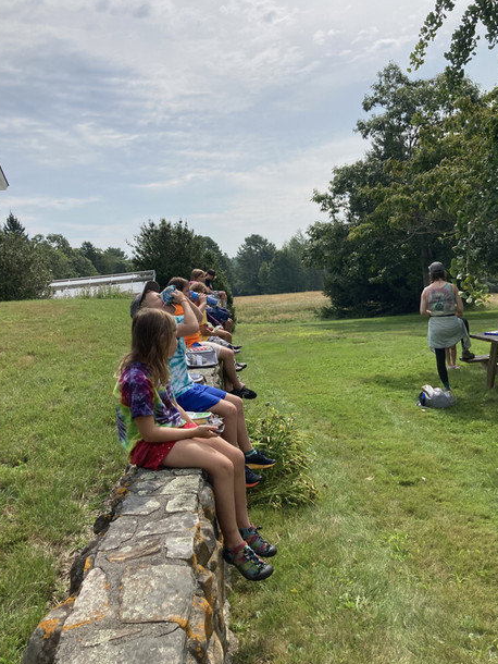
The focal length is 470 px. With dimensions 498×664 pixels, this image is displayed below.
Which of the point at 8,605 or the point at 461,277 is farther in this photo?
the point at 461,277

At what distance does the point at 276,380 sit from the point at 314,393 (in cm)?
130

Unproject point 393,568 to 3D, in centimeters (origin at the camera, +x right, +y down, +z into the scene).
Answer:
(96, 157, 312)

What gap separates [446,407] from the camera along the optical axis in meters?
6.57

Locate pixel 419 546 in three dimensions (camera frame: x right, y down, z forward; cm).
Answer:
(122, 154, 336)

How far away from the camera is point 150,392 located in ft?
9.48

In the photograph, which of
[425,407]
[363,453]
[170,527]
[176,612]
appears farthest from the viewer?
[425,407]

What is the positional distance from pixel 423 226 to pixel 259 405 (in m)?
20.1

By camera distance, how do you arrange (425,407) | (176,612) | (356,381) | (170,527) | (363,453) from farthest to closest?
(356,381) > (425,407) > (363,453) > (170,527) > (176,612)

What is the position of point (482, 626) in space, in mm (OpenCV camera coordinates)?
(1285, 1619, 2585)

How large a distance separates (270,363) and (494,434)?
6261 millimetres

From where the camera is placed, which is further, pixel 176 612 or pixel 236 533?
pixel 236 533

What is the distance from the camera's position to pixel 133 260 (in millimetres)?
21510

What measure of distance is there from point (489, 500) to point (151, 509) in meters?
3.05

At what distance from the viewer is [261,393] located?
7.94 m

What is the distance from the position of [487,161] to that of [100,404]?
18.6ft

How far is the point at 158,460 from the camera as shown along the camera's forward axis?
116 inches

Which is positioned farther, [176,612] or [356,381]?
[356,381]

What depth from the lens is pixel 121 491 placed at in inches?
109

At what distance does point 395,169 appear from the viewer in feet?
40.5

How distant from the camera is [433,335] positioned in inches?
282

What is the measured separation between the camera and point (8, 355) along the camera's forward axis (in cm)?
768

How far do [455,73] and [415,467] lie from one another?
15.2ft
